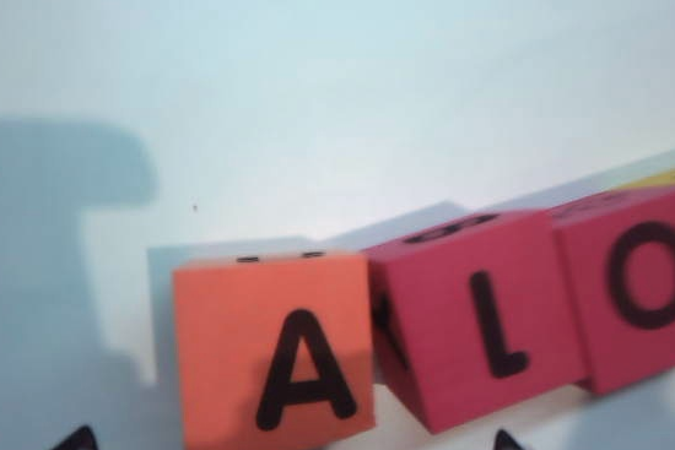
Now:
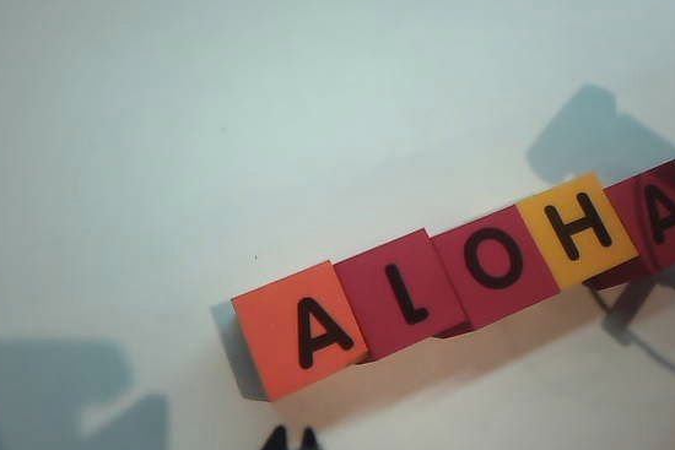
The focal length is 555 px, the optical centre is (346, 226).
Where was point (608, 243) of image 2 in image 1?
out of view
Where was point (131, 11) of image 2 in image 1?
out of view
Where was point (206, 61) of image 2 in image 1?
out of view
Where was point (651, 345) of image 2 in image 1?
out of view
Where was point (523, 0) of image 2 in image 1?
out of view
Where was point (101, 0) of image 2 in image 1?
out of view
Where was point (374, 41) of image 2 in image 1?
out of view
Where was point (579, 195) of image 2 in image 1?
out of view
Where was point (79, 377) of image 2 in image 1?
out of view
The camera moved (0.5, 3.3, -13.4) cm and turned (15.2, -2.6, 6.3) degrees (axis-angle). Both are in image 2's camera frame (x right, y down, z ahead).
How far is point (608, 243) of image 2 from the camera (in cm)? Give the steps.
In image 1: out of view, so can't triangulate
Depth ≈ 29.8 cm
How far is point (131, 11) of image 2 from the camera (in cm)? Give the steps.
In image 1: out of view, so can't triangulate
Depth ≈ 36.0 cm
